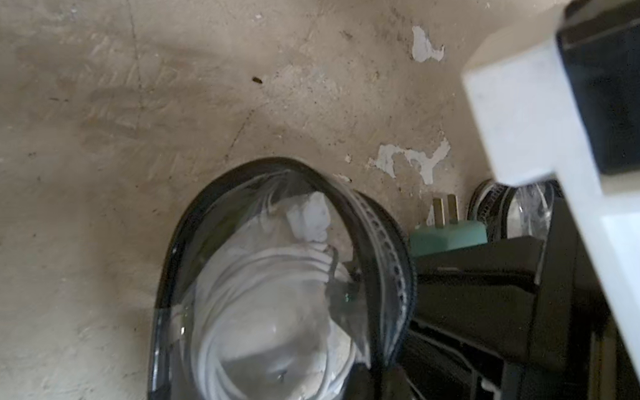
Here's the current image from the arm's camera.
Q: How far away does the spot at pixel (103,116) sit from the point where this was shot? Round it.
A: around 0.15 m
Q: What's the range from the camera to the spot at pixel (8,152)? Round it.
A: around 0.14 m
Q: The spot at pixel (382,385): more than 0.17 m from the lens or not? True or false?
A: false
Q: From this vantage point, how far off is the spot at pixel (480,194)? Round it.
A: around 0.27 m
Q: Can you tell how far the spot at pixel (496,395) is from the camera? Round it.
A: around 0.12 m
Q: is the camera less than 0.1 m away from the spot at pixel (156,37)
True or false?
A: false
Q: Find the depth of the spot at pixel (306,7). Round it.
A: around 0.20 m
